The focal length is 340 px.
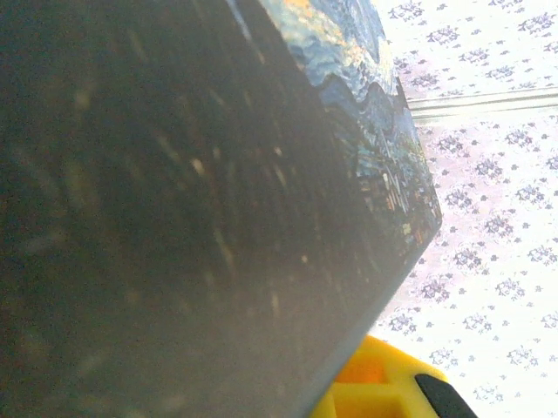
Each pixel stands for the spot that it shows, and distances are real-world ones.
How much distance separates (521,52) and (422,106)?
0.594 ft

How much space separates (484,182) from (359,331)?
719 mm

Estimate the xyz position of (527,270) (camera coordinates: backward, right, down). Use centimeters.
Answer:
(-62.2, 44.8, 11.2)

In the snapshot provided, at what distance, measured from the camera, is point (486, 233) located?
2.126 ft

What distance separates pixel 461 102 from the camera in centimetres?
68.7

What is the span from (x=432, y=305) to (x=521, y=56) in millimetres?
461

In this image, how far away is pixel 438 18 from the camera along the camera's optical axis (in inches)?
19.32

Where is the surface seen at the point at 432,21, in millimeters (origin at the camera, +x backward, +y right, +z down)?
(-494, 218, -275)

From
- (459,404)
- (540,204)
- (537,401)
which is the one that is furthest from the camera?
(540,204)

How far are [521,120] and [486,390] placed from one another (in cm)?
52.1

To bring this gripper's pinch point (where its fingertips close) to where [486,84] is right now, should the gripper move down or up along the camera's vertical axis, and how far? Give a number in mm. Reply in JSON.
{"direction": "up", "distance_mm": 275}

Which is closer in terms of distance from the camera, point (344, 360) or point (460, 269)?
point (344, 360)

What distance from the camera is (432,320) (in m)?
0.63

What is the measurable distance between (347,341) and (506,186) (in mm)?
738

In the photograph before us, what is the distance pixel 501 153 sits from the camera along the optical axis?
678 mm

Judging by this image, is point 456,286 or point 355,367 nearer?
point 355,367

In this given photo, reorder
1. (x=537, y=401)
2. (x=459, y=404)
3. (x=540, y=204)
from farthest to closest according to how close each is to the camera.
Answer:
(x=540, y=204) > (x=537, y=401) > (x=459, y=404)

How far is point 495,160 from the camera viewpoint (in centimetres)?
67.7

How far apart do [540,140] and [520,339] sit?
1.265 ft

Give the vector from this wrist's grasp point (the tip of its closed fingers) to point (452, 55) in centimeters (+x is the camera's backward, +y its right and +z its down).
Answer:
(-47.4, 28.3, -29.4)

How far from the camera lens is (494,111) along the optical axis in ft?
2.27

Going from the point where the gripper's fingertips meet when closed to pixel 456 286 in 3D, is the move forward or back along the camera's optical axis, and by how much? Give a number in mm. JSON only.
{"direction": "forward", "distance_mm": 540}

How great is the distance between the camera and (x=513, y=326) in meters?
0.60

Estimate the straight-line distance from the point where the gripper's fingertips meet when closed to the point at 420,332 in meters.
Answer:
0.62

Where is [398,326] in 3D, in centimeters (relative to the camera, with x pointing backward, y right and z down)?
(-63.2, 21.3, 21.8)

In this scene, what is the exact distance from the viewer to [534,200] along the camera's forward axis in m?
0.65
